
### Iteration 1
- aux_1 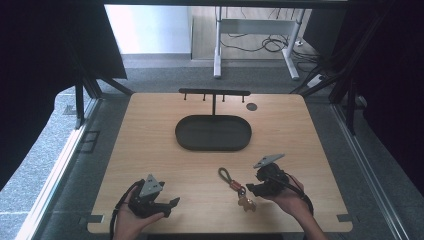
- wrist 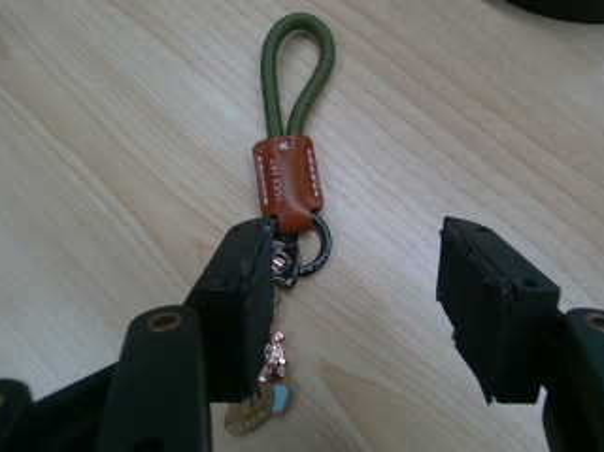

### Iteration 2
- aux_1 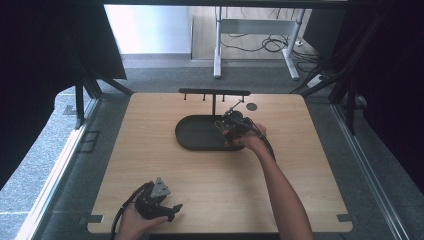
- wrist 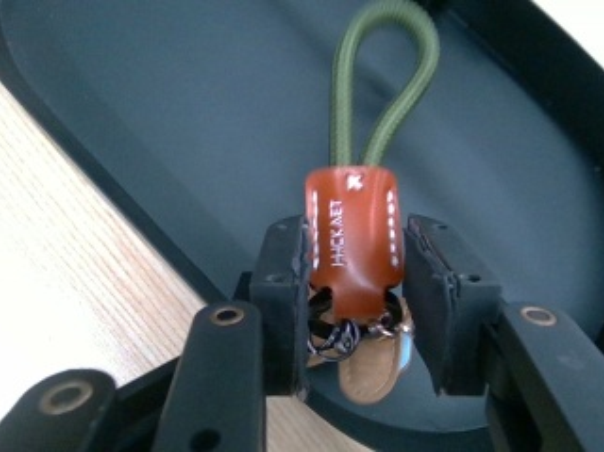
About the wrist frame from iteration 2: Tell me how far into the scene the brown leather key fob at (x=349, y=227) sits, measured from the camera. The range from the camera to the brown leather key fob at (x=349, y=227) is 9.5 centimeters.
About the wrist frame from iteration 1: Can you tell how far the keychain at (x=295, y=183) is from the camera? Seen from the camera, the keychain at (x=295, y=183) lies at a depth of 16.5 centimeters.
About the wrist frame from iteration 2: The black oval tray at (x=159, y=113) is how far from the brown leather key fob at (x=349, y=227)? The black oval tray at (x=159, y=113) lies at a distance from the brown leather key fob at (x=349, y=227) of about 10.9 centimeters.
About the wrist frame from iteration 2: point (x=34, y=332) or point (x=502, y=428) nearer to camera Comparing how far point (x=34, y=332) and point (x=502, y=428) are from the camera, the nearer is point (x=502, y=428).
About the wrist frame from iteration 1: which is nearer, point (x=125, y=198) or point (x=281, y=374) Point (x=125, y=198) and point (x=281, y=374) differ in depth, and the closer of them is point (x=281, y=374).
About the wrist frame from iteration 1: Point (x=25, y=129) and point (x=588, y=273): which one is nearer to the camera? Of point (x=25, y=129) and point (x=588, y=273), the one in front from the camera's view is point (x=588, y=273).
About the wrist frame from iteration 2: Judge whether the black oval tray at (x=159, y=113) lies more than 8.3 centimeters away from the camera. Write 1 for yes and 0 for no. 1
